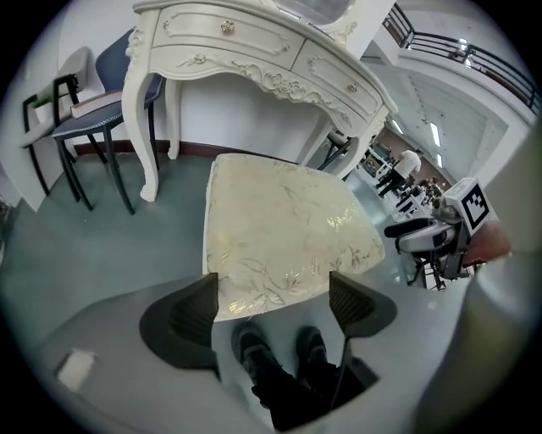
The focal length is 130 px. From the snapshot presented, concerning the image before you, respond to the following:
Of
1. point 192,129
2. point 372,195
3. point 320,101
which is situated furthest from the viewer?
point 372,195

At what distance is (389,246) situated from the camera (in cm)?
111.6

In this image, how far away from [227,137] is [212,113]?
0.590 feet

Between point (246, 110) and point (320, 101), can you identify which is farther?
point (246, 110)

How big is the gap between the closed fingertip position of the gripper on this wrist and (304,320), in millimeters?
567

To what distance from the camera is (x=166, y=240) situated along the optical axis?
1.422ft

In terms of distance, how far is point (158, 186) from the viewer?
1.769ft

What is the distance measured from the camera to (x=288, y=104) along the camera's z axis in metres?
0.64

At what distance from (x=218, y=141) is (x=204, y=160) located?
161 millimetres

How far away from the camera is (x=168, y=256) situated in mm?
405

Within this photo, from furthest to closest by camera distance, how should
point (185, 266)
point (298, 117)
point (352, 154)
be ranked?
point (298, 117) → point (352, 154) → point (185, 266)

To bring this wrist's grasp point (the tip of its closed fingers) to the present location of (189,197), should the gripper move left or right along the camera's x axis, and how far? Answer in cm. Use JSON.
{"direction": "left", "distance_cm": 43.4}

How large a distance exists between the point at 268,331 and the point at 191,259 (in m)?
0.41

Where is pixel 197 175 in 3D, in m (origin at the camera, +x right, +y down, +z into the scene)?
(-0.447, -0.238, 0.684)

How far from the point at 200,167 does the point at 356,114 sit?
2.824 feet

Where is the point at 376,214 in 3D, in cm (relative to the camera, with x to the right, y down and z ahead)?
(143.1, 0.2, 148.0)

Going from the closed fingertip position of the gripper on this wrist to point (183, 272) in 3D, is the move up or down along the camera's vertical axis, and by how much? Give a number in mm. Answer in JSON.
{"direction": "down", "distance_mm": 165}

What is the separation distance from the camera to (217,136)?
0.71 m

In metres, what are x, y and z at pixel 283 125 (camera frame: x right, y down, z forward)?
(0.071, -0.595, 0.744)

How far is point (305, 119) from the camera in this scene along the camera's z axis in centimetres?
73.2

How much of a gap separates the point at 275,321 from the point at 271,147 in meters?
1.02

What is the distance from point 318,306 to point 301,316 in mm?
107

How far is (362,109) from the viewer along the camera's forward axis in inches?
13.12

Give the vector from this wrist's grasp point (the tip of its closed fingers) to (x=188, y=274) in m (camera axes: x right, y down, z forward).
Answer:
(-0.325, 0.171, 0.296)

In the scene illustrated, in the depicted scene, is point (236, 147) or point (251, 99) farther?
point (236, 147)

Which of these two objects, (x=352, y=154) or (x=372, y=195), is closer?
(x=352, y=154)

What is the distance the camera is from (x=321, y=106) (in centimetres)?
33.7
